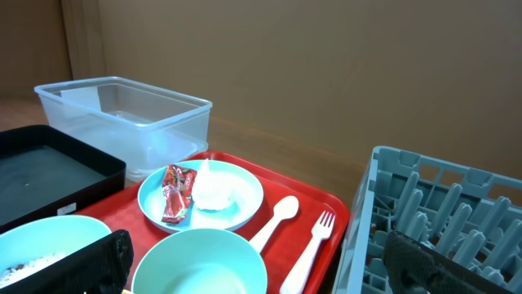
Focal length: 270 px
**Question:** Operator check: the red tray at pixel (117, 209) left or right of TCP?
**Answer:** left

**Question:** Say how the jaws should travel, in their own frame, to arrive at the pale blue plate at pixel (204, 261). [mm]
**Answer:** left 60; down 165; forward 139

**Question:** Relative to my fingertips, how far to the side is the red snack wrapper at pixel (180, 175)? [mm]
**Answer:** left 130

**Question:** Q: lateral offset of the white tissue at pixel (210, 188) from the end effector's fingertips. [mm]
**Answer:** left 73

**Question:** Along the approach direction, how far must the gripper still advance to reach the white tissue at pixel (210, 188)? [mm]
**Answer:** 264

**Question:** What forward advance puts the fingertips level with the red snack wrapper at pixel (180, 175)? [mm]
**Answer:** 302

